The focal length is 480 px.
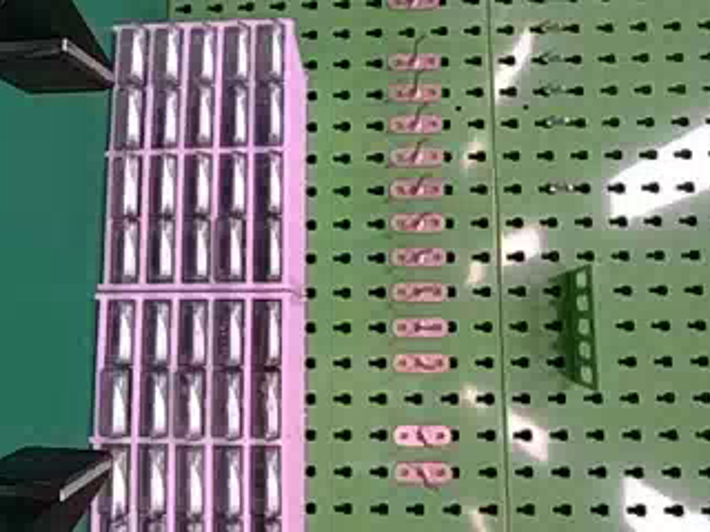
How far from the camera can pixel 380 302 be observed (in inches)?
26.97

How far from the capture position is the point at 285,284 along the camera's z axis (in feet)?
1.782

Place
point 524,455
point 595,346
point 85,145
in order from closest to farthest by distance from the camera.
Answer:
point 85,145
point 595,346
point 524,455

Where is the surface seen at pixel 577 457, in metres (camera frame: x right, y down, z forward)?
(0.305, 0.263, 0.654)

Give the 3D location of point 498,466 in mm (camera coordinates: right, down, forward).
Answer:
(196, 276, 655)

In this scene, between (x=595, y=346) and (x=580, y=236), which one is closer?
(x=595, y=346)

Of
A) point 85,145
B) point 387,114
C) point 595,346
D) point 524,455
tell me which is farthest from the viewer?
point 387,114

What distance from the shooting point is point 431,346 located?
0.677 m

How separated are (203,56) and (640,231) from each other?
63.4cm

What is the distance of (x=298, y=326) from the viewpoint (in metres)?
0.610

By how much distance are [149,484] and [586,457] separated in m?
0.560

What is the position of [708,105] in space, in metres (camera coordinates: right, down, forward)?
(0.519, -0.236, 0.707)

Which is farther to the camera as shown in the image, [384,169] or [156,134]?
[384,169]

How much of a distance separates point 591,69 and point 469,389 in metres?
0.506

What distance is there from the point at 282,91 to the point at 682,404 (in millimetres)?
672

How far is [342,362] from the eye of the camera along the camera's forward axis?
695 mm

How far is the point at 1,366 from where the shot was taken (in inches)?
15.76

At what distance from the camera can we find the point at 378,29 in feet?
2.413

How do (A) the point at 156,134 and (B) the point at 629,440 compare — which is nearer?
(A) the point at 156,134

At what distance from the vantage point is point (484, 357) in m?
0.672

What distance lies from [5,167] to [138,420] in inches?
11.36

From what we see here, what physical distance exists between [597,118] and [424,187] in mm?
276

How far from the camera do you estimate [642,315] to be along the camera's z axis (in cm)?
67.4
